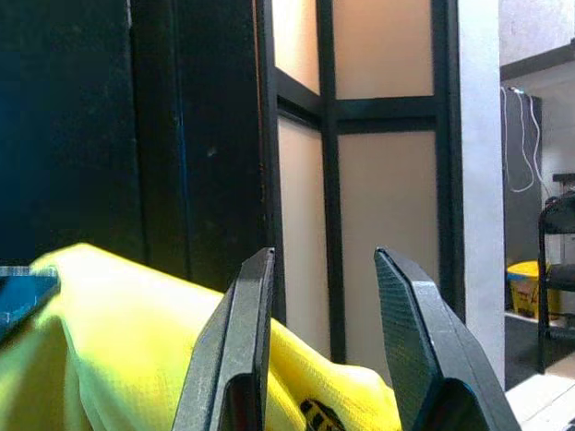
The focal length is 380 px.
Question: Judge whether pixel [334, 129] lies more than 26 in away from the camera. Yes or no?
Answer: yes

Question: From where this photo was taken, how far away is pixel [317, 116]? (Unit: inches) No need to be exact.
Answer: ~36 in

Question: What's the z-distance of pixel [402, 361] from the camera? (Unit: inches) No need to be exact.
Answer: ~3 in

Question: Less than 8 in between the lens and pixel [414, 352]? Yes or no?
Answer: yes

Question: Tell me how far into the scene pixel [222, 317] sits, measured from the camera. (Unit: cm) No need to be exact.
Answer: ~8 cm

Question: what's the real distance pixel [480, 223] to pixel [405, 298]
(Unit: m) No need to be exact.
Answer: ~1.04 m

